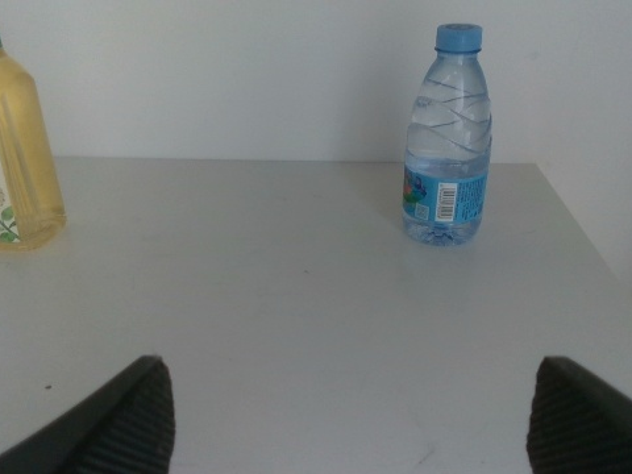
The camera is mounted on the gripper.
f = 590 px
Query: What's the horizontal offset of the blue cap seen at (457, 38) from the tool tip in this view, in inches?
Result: right: 3.3 in
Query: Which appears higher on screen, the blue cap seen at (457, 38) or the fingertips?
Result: the blue cap seen at (457, 38)
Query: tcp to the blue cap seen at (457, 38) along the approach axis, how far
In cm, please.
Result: 33.6 cm
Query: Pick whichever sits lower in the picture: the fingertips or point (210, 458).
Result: point (210, 458)
